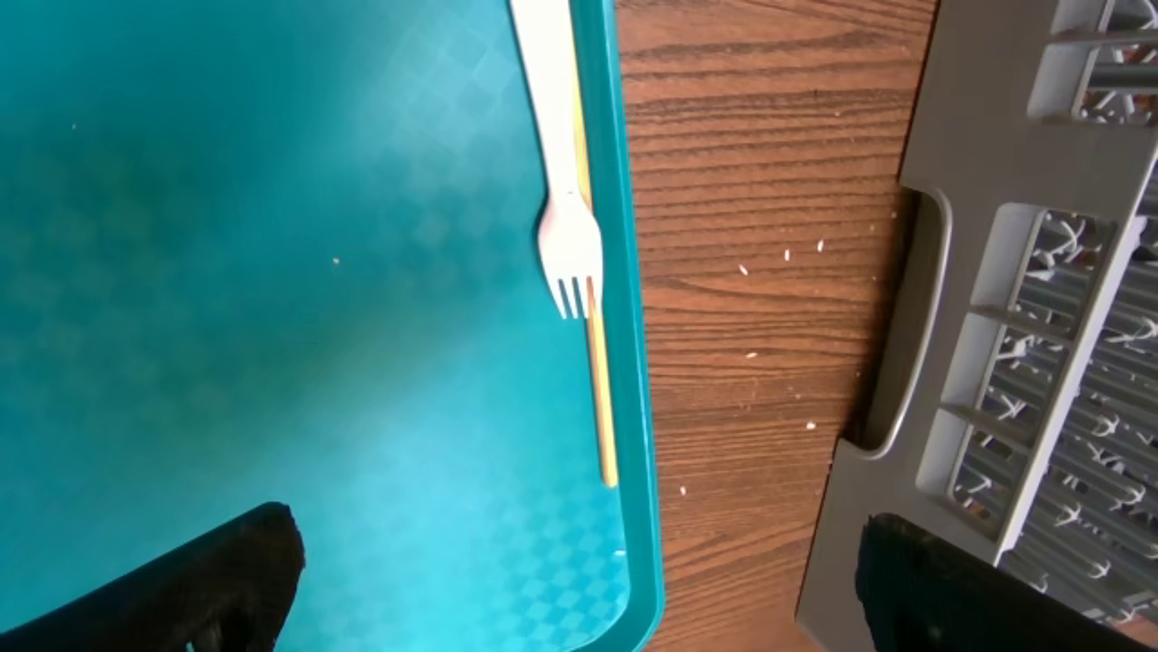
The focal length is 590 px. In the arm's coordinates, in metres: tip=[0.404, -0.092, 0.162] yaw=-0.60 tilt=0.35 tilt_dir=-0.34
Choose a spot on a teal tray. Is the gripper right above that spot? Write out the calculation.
Teal tray: pixel (286, 337)
Where the gripper would land: (445, 272)
Offset right in the image ≈ -0.062 m
Offset up in the image ≈ -0.021 m
Image right, in the arm's axes = (cos(yaw), sin(yaw)) = (cos(-0.60), sin(-0.60)) = (0.825, -0.565)
Image up, in the arm's axes = (-sin(yaw), cos(yaw)) = (0.565, 0.825)
Move = offset right · image right + offset up · image up = -0.062 · (0.825, -0.565) + (-0.021) · (0.565, 0.825) = (-0.063, 0.018) m
New position = tip + move = (0.404, -0.092) + (-0.063, 0.018) = (0.341, -0.074) m
Distance to move = √((-0.063)² + 0.018²) = 0.066 m
Lined up (within 0.02 m)? 0.066 ≥ 0.02, so no
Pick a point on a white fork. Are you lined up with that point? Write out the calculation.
White fork: pixel (569, 238)
Where the gripper would land: (445, 272)
Offset right in the image ≈ 0.049 m
Offset up in the image ≈ 0.013 m
Image right, in the arm's axes = (cos(yaw), sin(yaw)) = (cos(-0.60), sin(-0.60)) = (0.825, -0.565)
Image up, in the arm's axes = (-sin(yaw), cos(yaw)) = (0.565, 0.825)
Move = offset right · image right + offset up · image up = 0.049 · (0.825, -0.565) + 0.013 · (0.565, 0.825) = (0.048, -0.017) m
New position = tip + move = (0.404, -0.092) + (0.048, -0.017) = (0.452, -0.109) m
Distance to move = √(0.048² + (-0.017)²) = 0.051 m
Lined up (within 0.02 m)? 0.051 ≥ 0.02, so no
